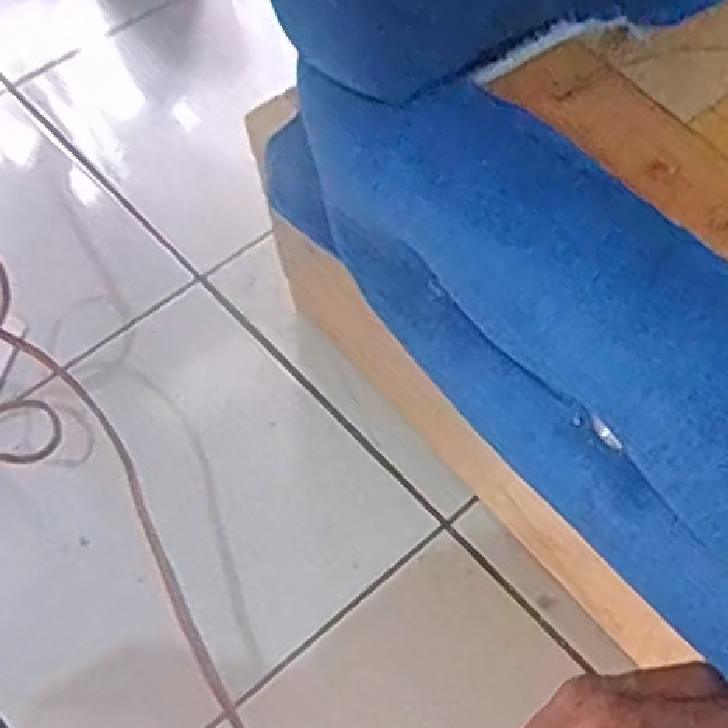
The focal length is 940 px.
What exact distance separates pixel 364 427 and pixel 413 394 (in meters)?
0.049

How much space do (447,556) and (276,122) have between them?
308mm

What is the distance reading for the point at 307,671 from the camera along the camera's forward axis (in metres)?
0.626

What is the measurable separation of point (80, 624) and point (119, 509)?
3.21 inches

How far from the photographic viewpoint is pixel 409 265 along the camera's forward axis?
447mm

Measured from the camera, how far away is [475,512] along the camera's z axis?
668 millimetres

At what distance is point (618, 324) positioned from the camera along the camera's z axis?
380 millimetres

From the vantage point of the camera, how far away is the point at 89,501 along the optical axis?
699mm

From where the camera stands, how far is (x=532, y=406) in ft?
1.392

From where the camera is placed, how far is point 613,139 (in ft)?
1.221

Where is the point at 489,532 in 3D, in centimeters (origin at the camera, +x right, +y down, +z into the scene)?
(9.1, 12.0, 65.8)

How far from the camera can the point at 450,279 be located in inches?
16.95

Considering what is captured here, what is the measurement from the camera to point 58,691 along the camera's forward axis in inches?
25.47

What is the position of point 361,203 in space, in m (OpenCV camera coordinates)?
(0.001, -0.075, 0.453)

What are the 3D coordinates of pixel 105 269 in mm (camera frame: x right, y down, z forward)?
(-201, -74, 799)

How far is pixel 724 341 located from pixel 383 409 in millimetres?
403

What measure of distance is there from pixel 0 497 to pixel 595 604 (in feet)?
1.391

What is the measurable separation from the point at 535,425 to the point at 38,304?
0.481 meters
